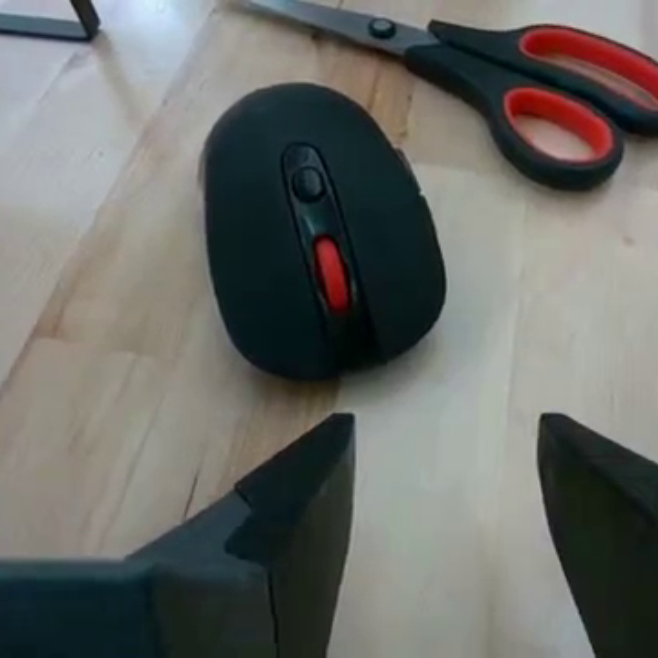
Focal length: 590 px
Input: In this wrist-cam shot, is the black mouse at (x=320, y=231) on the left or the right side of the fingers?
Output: left
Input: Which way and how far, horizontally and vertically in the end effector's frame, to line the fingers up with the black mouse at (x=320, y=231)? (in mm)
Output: left 28, up 29
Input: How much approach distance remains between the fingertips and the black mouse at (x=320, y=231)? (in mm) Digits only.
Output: 52
